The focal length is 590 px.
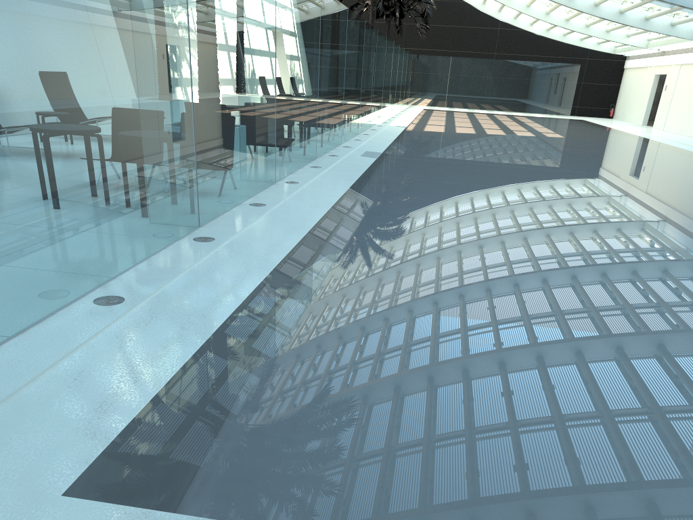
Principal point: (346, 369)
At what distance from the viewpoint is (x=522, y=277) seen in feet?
16.6

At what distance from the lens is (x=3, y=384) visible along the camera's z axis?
2.84m

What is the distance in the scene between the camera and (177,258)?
482 centimetres

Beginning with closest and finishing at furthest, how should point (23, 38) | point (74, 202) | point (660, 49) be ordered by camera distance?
point (23, 38)
point (74, 202)
point (660, 49)

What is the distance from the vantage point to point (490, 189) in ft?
30.0

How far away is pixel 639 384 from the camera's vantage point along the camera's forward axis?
3338mm

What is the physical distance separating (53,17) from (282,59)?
5134 millimetres

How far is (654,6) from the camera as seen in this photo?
21.2m

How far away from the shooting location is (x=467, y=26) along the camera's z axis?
33.5m

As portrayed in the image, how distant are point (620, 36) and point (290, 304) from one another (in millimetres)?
30239

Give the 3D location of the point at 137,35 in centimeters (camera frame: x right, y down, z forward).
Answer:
(-149, -239, 422)

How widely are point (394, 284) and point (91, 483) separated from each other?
117 inches

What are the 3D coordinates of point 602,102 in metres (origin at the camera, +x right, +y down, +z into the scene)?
(14.80, -15.44, 34.10)

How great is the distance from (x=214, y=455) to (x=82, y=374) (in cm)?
101

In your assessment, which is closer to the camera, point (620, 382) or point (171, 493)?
point (171, 493)

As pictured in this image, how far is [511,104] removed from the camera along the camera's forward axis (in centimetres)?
3369

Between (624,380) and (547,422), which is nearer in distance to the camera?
(547,422)

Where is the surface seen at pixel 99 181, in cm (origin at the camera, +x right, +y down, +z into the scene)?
(-166, -127, 397)

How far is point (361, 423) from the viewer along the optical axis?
2.79 m

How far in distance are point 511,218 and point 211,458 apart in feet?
19.4

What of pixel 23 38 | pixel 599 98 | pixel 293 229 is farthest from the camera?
pixel 599 98

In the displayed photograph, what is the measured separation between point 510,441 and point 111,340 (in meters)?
2.27

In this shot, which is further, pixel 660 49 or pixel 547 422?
pixel 660 49
